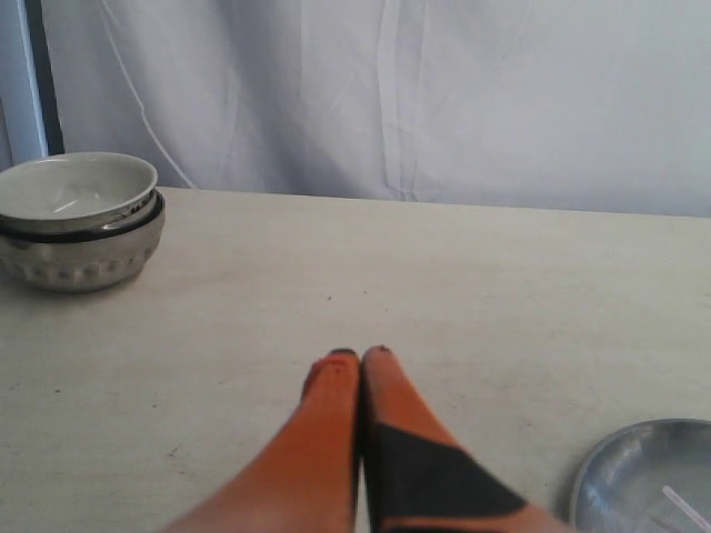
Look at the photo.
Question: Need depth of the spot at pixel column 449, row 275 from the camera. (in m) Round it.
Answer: That's 0.55 m.

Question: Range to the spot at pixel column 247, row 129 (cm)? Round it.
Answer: Maybe 71 cm.

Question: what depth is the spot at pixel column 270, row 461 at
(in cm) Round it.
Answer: It's roughly 7 cm from the lens.

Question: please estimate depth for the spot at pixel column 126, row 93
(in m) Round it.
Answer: Around 0.68 m.

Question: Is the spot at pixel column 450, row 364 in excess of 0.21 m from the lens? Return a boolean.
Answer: true

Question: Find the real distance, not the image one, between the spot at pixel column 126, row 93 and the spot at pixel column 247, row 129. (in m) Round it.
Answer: roughly 0.15 m

